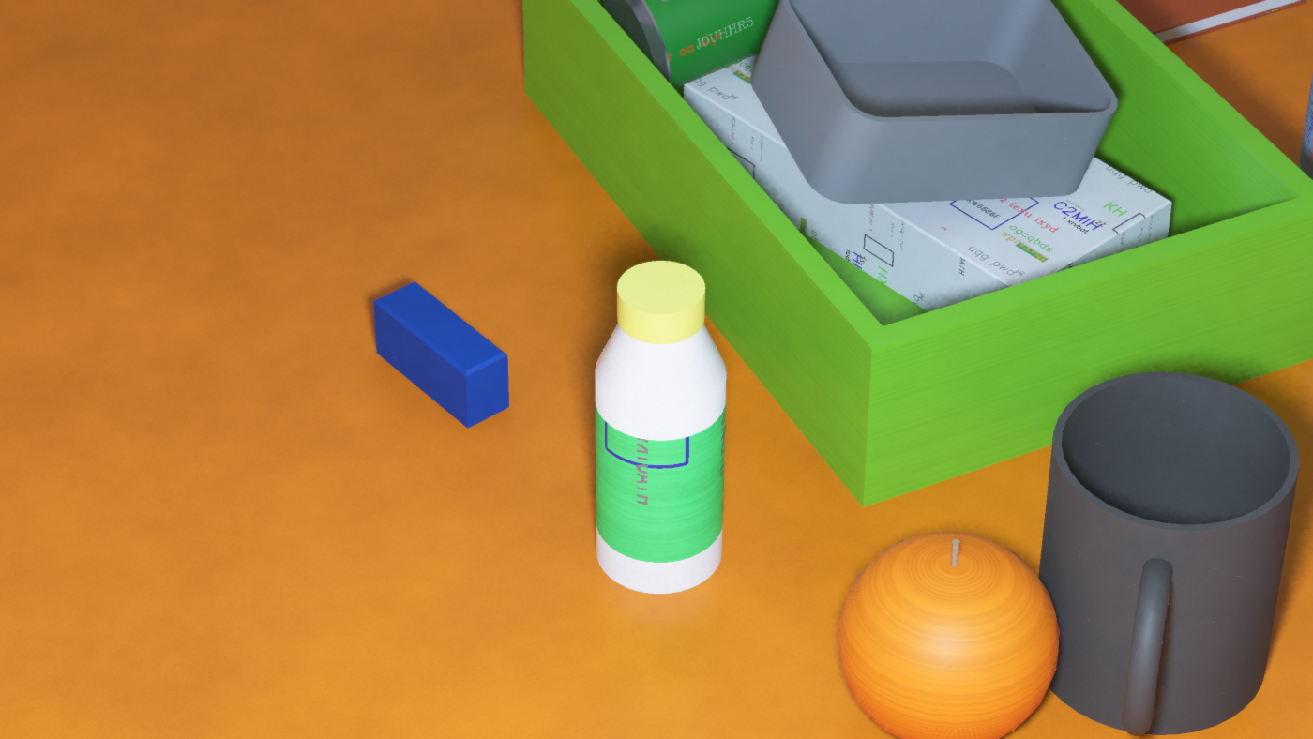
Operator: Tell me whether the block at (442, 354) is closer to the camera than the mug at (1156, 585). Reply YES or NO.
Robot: NO
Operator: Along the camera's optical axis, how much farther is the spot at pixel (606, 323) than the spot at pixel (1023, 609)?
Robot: about 21 centimetres
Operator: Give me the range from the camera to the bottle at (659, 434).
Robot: about 117 centimetres
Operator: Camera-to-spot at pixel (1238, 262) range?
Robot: about 127 centimetres
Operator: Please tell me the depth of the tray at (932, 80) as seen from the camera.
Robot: about 136 centimetres
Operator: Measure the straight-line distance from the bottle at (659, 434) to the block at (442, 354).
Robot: about 14 centimetres
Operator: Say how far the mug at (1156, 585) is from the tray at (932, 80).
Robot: about 32 centimetres
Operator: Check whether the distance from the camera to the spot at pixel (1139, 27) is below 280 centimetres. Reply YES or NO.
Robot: YES
